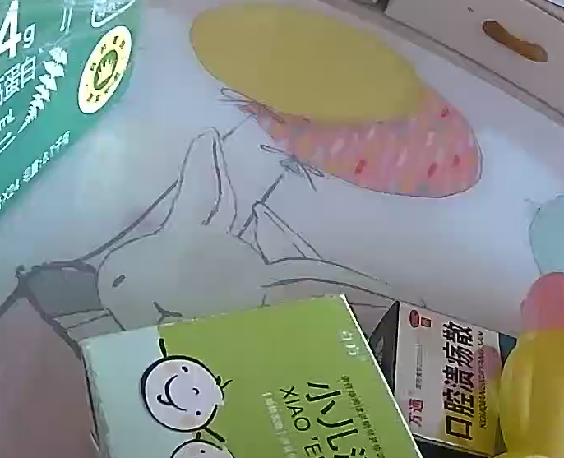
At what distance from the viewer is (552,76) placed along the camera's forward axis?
1.01m

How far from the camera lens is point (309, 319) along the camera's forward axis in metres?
0.14

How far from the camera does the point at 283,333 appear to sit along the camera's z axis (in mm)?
136

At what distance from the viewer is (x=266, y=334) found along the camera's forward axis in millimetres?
135

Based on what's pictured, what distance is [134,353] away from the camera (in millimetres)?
127

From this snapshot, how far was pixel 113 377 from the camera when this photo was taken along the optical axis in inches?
4.87

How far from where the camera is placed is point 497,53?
105.1 cm

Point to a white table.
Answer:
(162, 83)

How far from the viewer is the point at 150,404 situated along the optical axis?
0.12 metres
